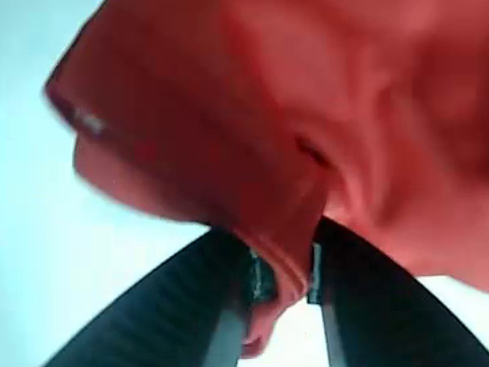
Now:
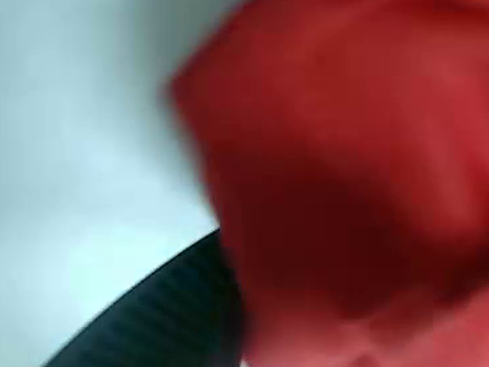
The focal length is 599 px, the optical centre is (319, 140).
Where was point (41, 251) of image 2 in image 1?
out of view
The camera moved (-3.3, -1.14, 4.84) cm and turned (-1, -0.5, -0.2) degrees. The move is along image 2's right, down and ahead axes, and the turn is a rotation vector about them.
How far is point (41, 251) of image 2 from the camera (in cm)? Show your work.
Same point in image 1: out of view, so can't triangulate
Depth by eye ~ 12.4 cm
